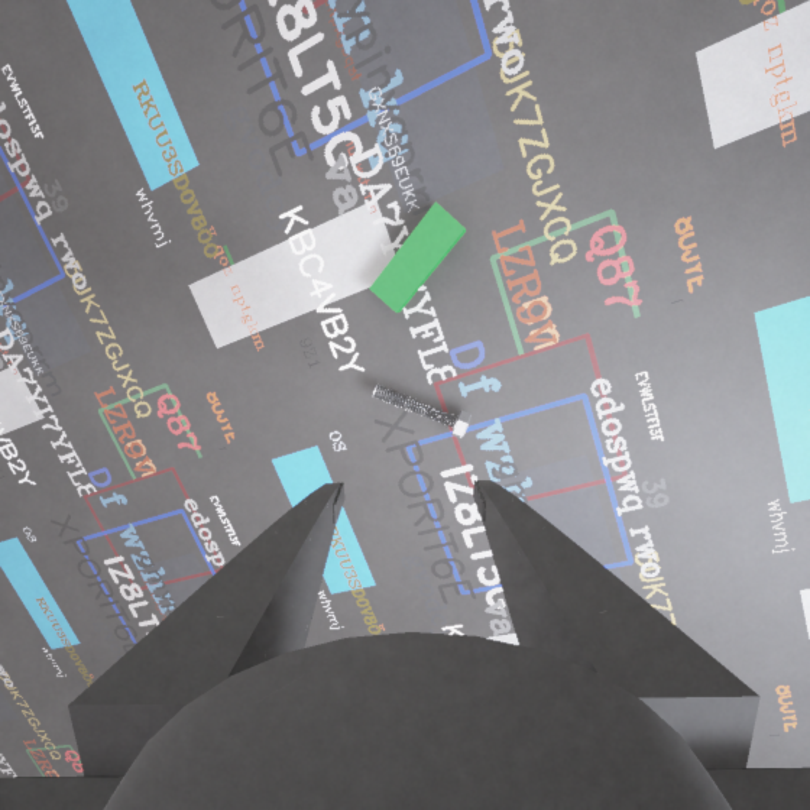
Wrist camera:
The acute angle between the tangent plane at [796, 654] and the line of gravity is 90 deg.
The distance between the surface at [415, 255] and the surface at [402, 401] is 2.8 inches.
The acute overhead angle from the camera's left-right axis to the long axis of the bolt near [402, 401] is 20 deg.
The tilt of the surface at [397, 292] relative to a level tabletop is 0 deg.
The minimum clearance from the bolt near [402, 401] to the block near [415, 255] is 1.5 inches.
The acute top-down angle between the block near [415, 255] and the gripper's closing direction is 49 deg.
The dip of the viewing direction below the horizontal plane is 72 deg.
